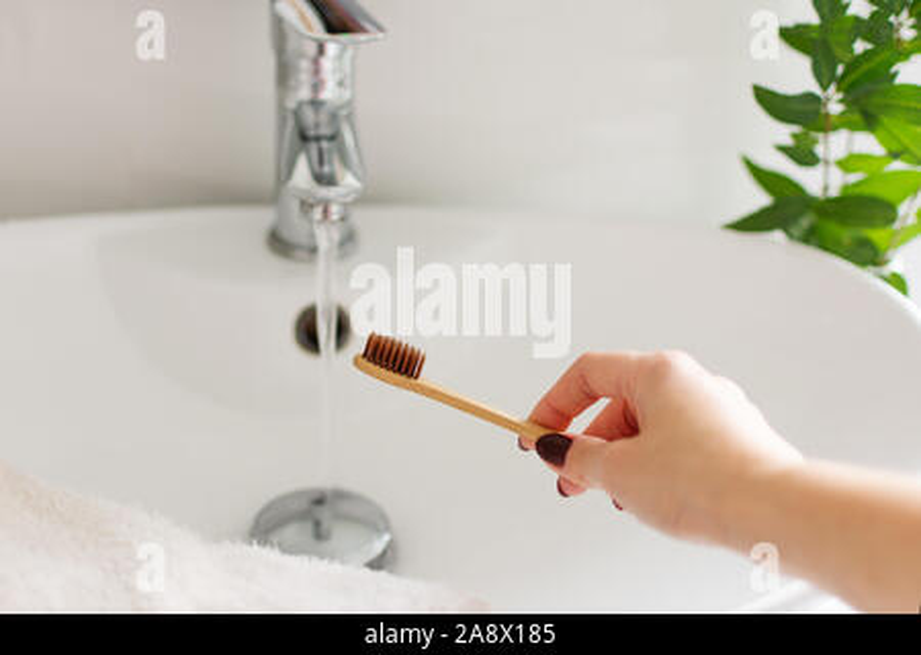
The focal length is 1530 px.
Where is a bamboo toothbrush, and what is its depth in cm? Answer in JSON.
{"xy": [408, 377], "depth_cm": 76.0}
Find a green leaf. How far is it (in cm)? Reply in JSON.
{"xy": [774, 215], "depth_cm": 99.5}
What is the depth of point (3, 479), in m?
0.73
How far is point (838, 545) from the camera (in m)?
0.60
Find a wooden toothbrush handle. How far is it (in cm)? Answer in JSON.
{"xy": [455, 400], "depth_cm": 72.4}
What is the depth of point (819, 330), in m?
0.91
